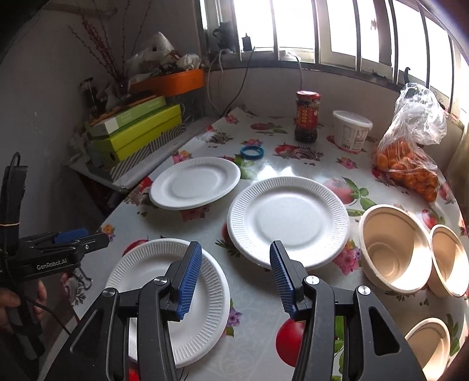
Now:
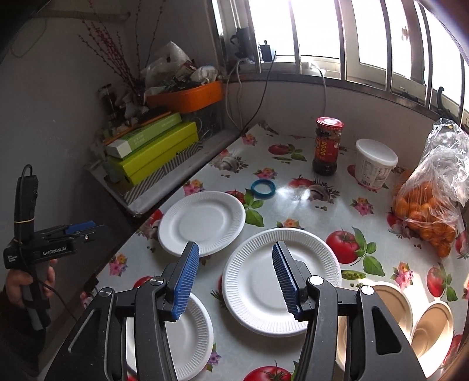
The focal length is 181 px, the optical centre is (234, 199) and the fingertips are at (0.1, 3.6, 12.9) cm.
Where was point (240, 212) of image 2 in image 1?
[234, 169]
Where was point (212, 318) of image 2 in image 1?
[224, 270]
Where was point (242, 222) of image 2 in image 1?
[237, 177]
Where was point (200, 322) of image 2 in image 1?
[212, 280]
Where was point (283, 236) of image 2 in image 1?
[282, 183]
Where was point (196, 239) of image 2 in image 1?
[191, 195]
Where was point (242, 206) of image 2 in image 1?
[235, 165]
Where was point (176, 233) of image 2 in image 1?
[169, 193]
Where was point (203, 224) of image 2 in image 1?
[197, 183]
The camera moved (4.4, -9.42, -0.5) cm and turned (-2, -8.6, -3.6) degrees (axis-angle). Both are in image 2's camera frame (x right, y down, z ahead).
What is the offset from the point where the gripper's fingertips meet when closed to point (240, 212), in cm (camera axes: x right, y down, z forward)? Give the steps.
In image 1: (234, 169)
Lens distortion: small
Corrected for the turn = (234, 169) rotated by (2, 8.6, 3.6) degrees = (264, 163)
Parallax in y = 163 - 212 = -49 px
Pixels from centre = 163 - 199 = -36 px
Depth = (focal length · move down - pixels from centre · move ahead) / parallax = (181 · (-9.42) - (-36) · (-0.5)) / (-49) = (-1705.02 - 18) / (-49) = -1723.02 / (-49) = 35.2 cm
Right of the camera = (x - centre x) · depth / focal length = (240 - 234) · 35.2 / 181 = 1.2 cm
Down from the camera = (y - centre y) · depth / focal length = (212 - 199) · 35.2 / 181 = 2.5 cm
Offset = (right, down, depth) - fingertips = (1.2, 2.5, 35.2) - (0.1, 3.6, 12.9) = (1.1, -1.1, 22.3) cm
Between the fingers? no
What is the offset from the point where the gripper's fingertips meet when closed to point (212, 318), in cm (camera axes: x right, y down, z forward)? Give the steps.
In image 1: (224, 270)
Lens distortion: too large to triangulate
Estimated depth ≈ 22.0 cm
Right of the camera ≈ -3.1 cm
Down from the camera ≈ 17.4 cm
Offset = (right, down, depth) - fingertips = (-3.1, 17.4, 22.0) - (0.1, 3.6, 12.9) = (-3.2, 13.8, 9.1) cm
Between the fingers? no
